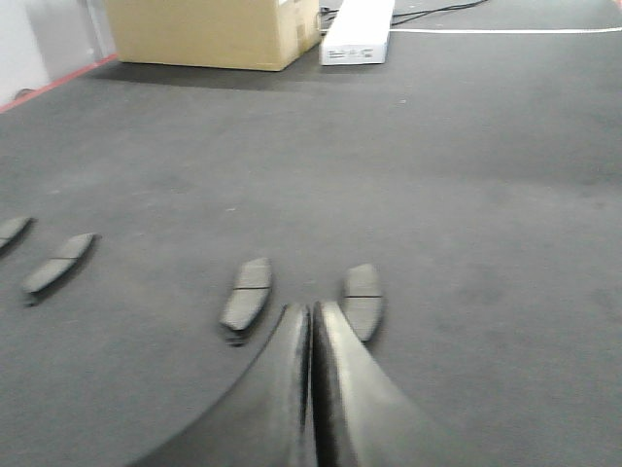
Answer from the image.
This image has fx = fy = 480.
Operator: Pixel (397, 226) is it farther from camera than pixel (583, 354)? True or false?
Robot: True
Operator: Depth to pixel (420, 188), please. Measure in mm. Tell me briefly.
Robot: The z-distance from the camera to pixel (420, 188) is 636 millimeters.
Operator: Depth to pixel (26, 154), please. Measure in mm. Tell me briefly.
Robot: In this image, the depth of pixel (26, 154) is roughly 825 millimeters.
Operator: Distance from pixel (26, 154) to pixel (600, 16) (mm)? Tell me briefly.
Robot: The real-world distance between pixel (600, 16) and pixel (26, 154) is approximately 1373 millimeters.
